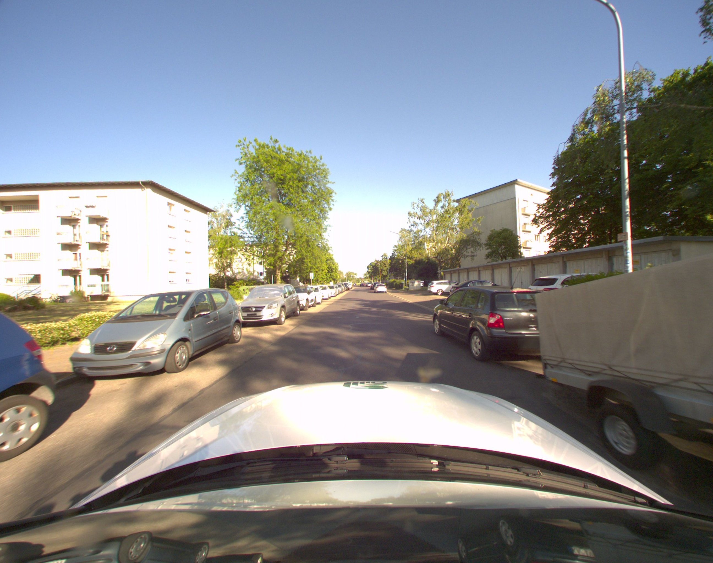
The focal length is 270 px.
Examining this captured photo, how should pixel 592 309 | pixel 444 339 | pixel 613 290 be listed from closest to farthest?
1. pixel 613 290
2. pixel 592 309
3. pixel 444 339

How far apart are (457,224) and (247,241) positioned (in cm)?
3075

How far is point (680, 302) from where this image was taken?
6.44 ft

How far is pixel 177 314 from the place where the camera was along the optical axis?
17.6 ft

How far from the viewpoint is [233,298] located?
7.55 metres

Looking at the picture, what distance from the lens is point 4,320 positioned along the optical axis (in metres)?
2.70

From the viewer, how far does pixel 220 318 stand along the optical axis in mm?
6692

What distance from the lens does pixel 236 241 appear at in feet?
125

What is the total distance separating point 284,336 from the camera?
792 cm

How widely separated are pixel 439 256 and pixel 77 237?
44.8m

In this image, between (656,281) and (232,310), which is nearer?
(656,281)

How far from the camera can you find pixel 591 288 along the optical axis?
275 centimetres

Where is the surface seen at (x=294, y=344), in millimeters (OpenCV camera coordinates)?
(-1709, 1628, 6817)

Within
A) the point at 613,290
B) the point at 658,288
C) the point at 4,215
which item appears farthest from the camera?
the point at 4,215

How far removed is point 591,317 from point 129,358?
669 cm

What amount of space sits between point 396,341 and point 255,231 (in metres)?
35.0

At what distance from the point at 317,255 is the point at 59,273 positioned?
28294 millimetres

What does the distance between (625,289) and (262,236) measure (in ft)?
131

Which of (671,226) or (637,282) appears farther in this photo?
(671,226)

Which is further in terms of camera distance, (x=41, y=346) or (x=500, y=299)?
(x=500, y=299)

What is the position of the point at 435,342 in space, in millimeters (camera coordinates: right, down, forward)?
(1886, 1572, 6779)

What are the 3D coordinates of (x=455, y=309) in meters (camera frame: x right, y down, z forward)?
(2.25, 0.71, 6.38)

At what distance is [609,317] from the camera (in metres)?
2.53
